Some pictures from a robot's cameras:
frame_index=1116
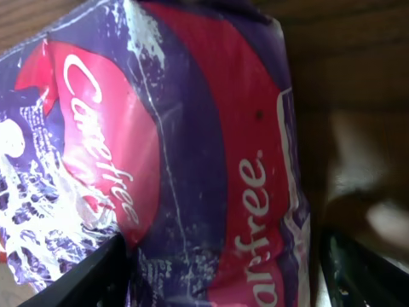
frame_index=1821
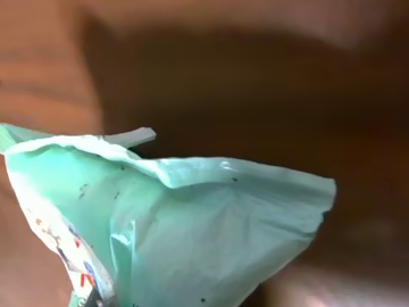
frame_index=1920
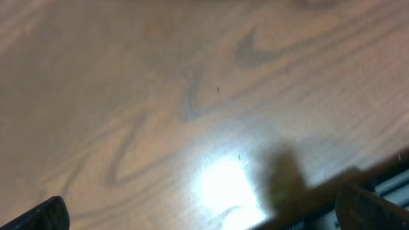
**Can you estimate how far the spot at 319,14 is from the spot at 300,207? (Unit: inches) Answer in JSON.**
{"estimate_in": 8.5}

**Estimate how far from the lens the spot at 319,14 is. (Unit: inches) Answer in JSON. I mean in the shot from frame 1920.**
{"estimate_in": 11.2}

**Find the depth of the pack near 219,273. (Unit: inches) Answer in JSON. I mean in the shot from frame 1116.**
{"estimate_in": 2.8}

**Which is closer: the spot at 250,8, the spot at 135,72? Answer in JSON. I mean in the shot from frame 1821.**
{"estimate": "spot at 250,8"}

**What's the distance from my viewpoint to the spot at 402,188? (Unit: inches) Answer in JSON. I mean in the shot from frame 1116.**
{"estimate_in": 3.0}

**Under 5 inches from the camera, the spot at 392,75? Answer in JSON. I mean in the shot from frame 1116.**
{"estimate": true}

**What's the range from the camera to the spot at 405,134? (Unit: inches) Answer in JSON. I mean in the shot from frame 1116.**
{"estimate_in": 2.8}

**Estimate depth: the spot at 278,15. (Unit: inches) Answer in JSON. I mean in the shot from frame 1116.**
{"estimate_in": 3.4}

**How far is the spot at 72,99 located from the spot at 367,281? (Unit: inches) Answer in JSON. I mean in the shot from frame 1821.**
{"estimate_in": 3.7}

